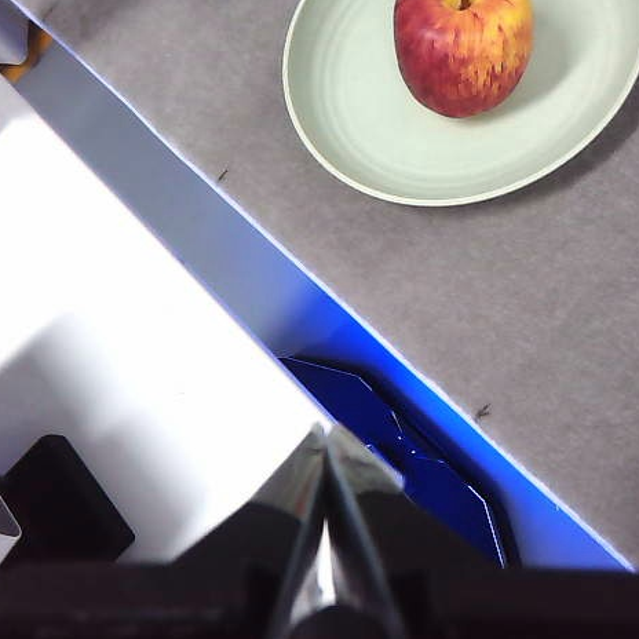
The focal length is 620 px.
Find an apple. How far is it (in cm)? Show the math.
Location: (462, 44)
Endpoints: (397, 56), (529, 56)
Span in pixels = 529 - 397 = 132 px
True span ≈ 6.5 cm
Distance from the camera = focal length × true span / span in pixels = 620 × 6.5 / 132 = 30.5 cm
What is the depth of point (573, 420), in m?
0.305
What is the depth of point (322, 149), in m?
0.366
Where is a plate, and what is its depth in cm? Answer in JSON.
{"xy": [358, 119], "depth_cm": 37.7}
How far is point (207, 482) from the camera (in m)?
0.348
